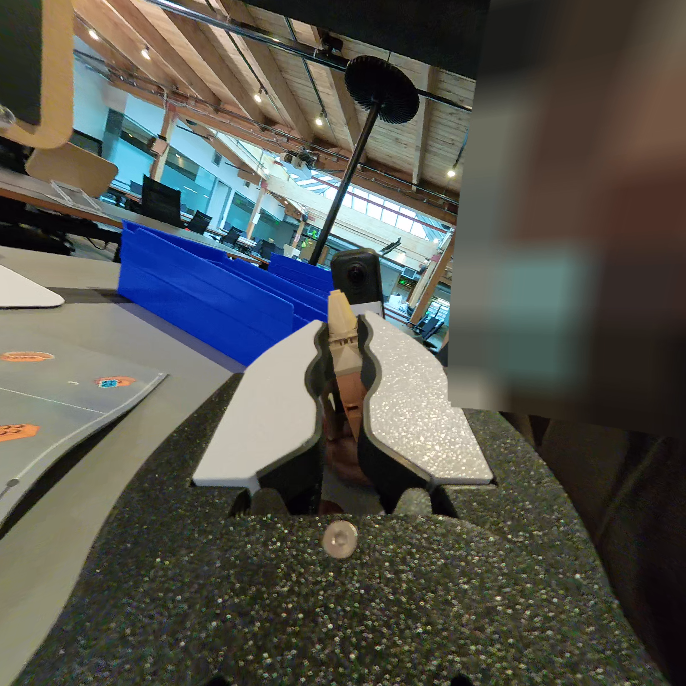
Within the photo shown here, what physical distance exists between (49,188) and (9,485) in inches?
87.95

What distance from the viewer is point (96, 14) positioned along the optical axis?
14.706 feet

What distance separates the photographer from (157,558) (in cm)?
5.1

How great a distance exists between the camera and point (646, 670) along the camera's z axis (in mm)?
40

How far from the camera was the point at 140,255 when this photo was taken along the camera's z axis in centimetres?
38.9

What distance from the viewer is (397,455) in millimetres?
68

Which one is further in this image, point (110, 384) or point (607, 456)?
point (607, 456)

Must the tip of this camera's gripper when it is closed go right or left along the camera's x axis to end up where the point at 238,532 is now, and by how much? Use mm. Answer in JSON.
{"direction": "left", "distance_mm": 17}

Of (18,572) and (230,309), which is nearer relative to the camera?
(18,572)

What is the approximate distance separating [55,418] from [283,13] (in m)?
2.943

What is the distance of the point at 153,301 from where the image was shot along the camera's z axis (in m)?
0.398

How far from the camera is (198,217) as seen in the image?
15.009 feet

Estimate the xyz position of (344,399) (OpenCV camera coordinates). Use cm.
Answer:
(0.1, 2.7, 13.8)

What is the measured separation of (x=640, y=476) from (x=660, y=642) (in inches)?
4.05

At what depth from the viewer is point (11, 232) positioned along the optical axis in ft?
4.826

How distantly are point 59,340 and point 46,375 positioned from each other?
7.1 cm

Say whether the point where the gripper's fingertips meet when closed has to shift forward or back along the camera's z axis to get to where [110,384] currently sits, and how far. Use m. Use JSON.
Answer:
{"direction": "forward", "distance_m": 0.083}

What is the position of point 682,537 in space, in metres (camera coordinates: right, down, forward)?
(0.229, 0.131, 0.194)

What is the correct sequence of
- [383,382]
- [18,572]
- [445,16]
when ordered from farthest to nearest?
[445,16]
[18,572]
[383,382]

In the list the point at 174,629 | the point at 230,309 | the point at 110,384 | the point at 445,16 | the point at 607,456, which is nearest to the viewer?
the point at 174,629

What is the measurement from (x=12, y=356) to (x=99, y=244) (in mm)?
1943

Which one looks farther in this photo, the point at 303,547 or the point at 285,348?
the point at 285,348

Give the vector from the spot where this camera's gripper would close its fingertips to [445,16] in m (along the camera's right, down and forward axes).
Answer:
(0.613, -1.942, 1.577)

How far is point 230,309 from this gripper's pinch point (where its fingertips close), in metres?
0.256

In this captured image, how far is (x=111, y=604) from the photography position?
46 millimetres

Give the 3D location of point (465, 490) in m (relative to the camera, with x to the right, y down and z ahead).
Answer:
(0.026, 0.031, 0.061)

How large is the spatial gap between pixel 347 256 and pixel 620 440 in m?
0.292
